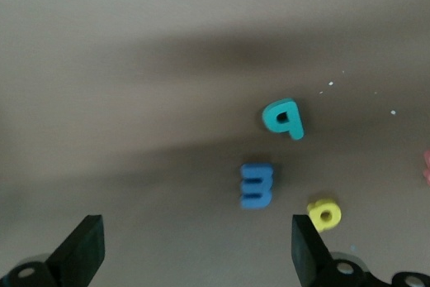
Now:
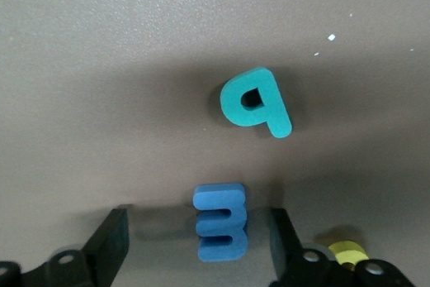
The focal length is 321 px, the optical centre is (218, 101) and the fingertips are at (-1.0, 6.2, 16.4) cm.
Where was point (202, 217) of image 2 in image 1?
[245, 182]
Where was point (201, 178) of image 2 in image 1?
[246, 159]
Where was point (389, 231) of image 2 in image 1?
[353, 193]
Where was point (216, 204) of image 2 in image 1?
[254, 175]
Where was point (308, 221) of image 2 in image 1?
[307, 185]
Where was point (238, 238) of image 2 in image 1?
[266, 195]
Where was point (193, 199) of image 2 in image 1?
[241, 171]
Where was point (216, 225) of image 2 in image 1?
[253, 187]
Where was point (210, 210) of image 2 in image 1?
[250, 179]
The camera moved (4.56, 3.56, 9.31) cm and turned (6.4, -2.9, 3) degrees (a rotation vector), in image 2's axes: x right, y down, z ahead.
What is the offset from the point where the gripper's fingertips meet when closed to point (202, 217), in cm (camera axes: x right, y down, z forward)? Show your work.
Same point in image 1: (245, 182)
Lens distortion: small
Without the rotation = (245, 182) rotated by (-6.4, 2.9, -3) degrees = (268, 220)
Disparity in x = 268 - 202 = 66 px
Pixels from centre = 268 - 218 = 50 px
Depth = (focal length * move right - pixels from centre * move ahead) / disparity = (321 * 4.56 - 50 * 9.31) / 66 = (1463.76 - 465.5) / 66 = 998.26 / 66 = 15.1 cm
Right of the camera = (x - centre x) * depth / focal length = (202 - 218) * 15.1 / 321 = -0.8 cm
Down from the camera = (y - centre y) * depth / focal length = (217 - 101) * 15.1 / 321 = 5.5 cm
From the fingertips = (right, down, depth) - fingertips = (-0.8, 5.5, 15.1) - (-1.0, 6.2, 16.4) = (0.2, -0.7, -1.3) cm
Between the fingers? yes
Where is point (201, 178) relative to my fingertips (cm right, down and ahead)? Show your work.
Same point in image 1: (246, 159)
Lens distortion: small
Without the rotation = (246, 159) rotated by (-6.4, 2.9, -3) degrees = (268, 195)
Disparity in x = 268 - 201 = 67 px
Pixels from centre = 268 - 218 = 50 px
Depth = (focal length * move right - pixels from centre * move ahead) / disparity = (321 * 4.56 - 50 * 9.31) / 67 = (1463.76 - 465.5) / 67 = 998.26 / 67 = 14.9 cm
Right of the camera = (x - centre x) * depth / focal length = (201 - 218) * 14.9 / 321 = -0.8 cm
Down from the camera = (y - centre y) * depth / focal length = (178 - 101) * 14.9 / 321 = 3.6 cm
From the fingertips = (right, down, depth) - fingertips = (-0.8, 3.6, 14.9) - (-1.0, 6.2, 16.4) = (0.2, -2.6, -1.5) cm
Between the fingers? no
